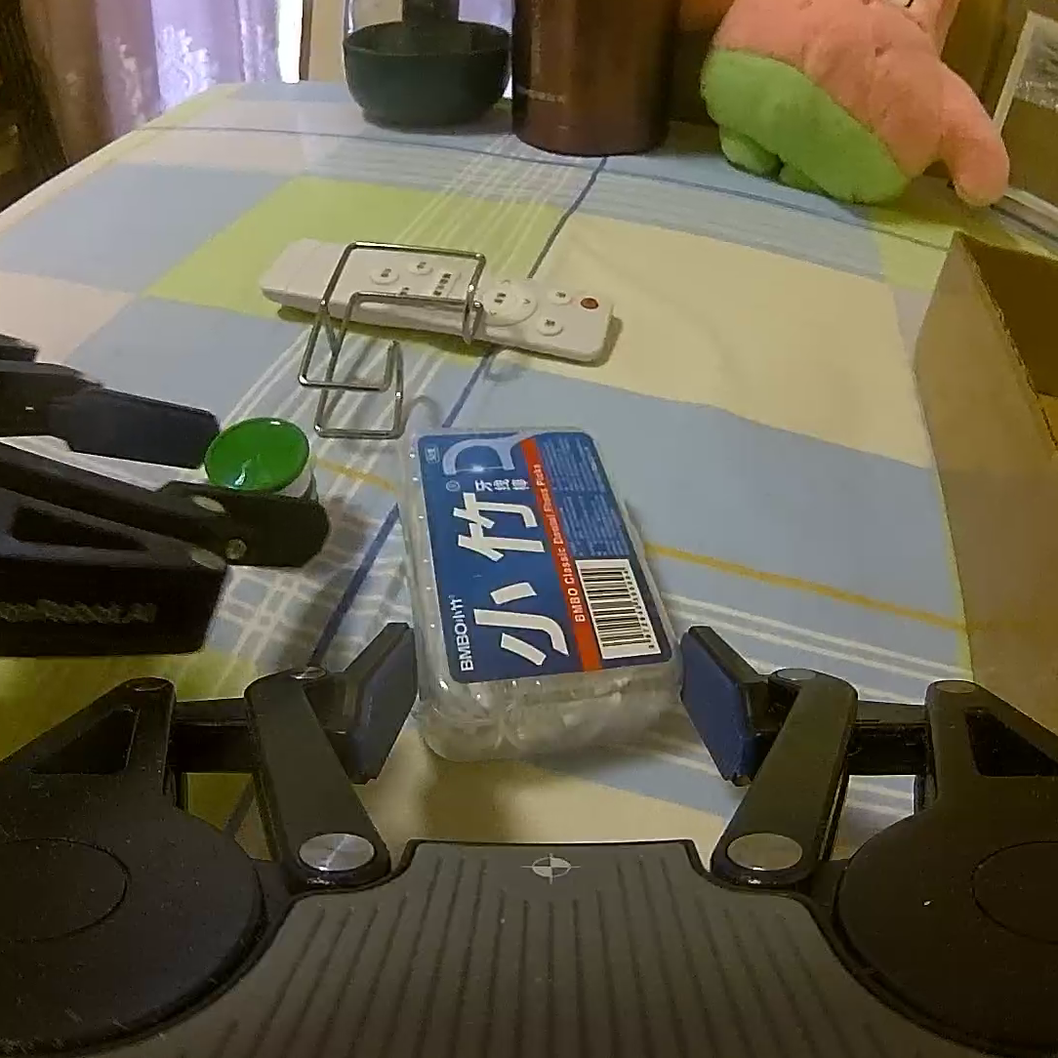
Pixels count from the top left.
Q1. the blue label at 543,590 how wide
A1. approximately 40 millimetres

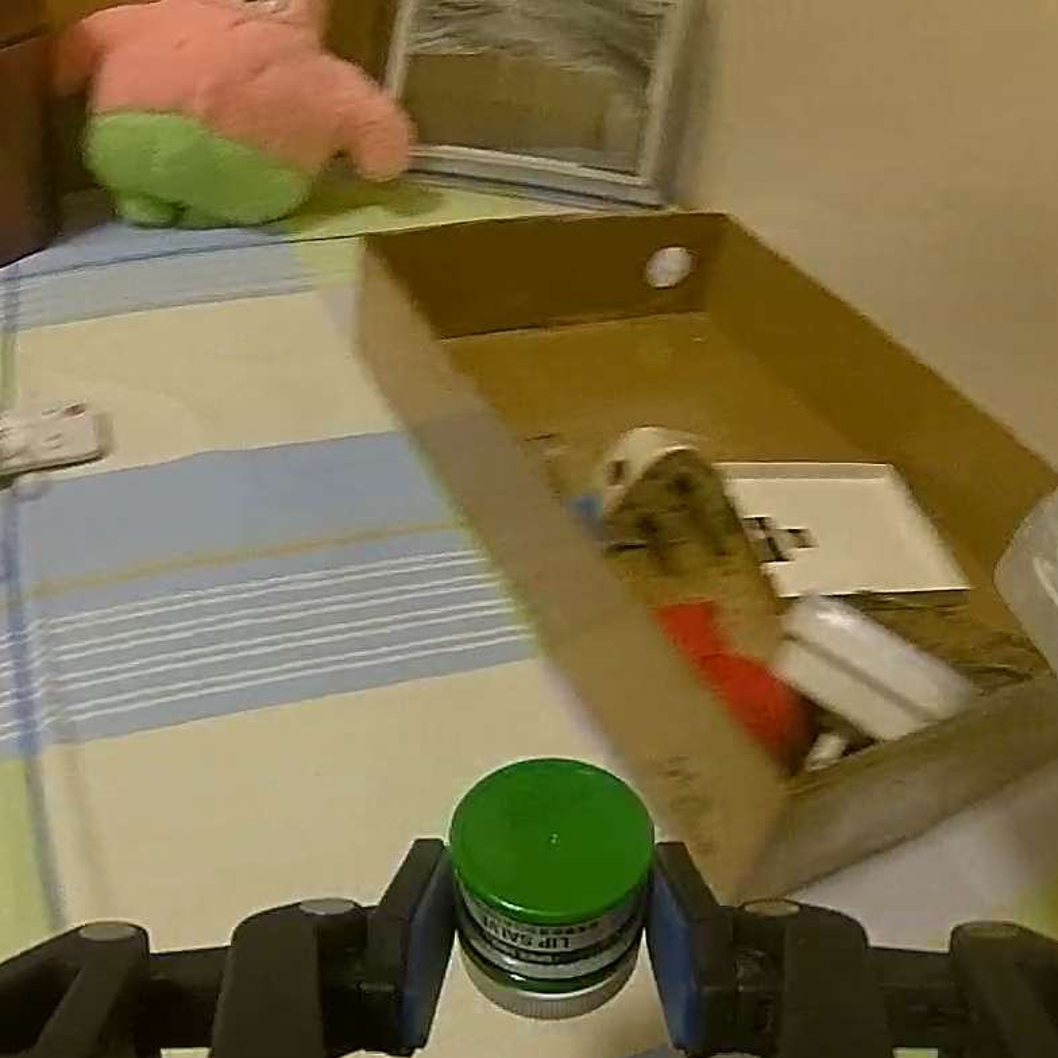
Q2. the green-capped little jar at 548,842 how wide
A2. approximately 26 millimetres

